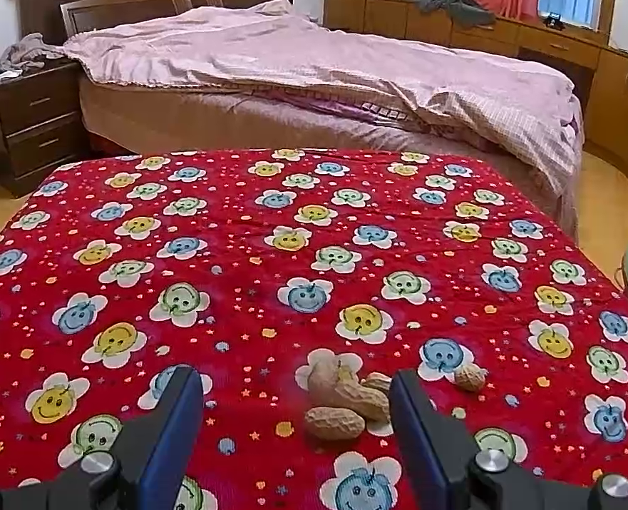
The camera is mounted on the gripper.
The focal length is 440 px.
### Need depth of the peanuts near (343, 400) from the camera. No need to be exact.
8 inches

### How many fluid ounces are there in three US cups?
There are 24 US fluid ounces in three US cups.

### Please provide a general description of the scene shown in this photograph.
The photograph shows a bedroom in which a red cloth patterned with smiling flowers covers a surface in the foreground. Several peanuts in their shells rest on the cloth near the dark fingers of a gripper. A bed with rumpled pink bedding, a dark nightstand and wooden furniture are visible in the background.

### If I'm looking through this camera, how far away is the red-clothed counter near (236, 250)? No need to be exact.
13 inches

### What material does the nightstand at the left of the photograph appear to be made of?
The nightstand appears to be made of dark wood or a material with a wood-like finish.

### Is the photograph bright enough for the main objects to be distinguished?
Yes, the scene is lit well enough for the main objects to be distinguished clearly.

